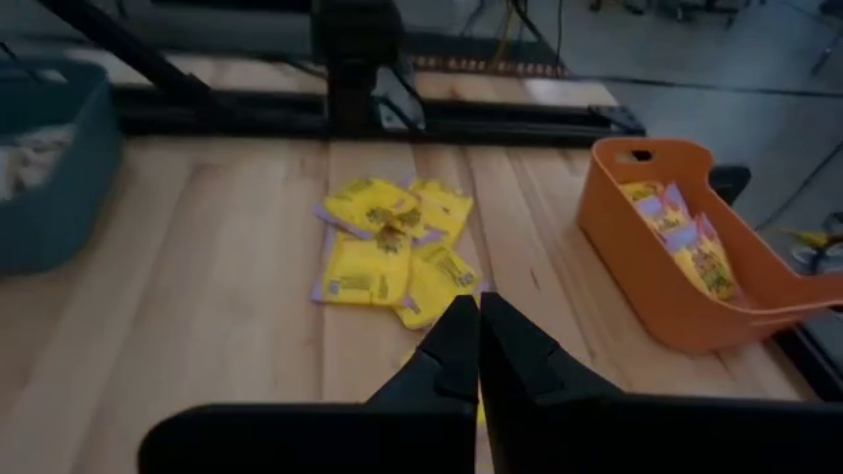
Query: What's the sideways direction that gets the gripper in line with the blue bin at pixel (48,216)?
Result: left
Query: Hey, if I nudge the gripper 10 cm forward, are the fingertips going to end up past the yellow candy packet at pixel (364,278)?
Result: nope
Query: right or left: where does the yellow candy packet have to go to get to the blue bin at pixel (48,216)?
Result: left
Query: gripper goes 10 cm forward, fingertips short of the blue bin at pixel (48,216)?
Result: yep
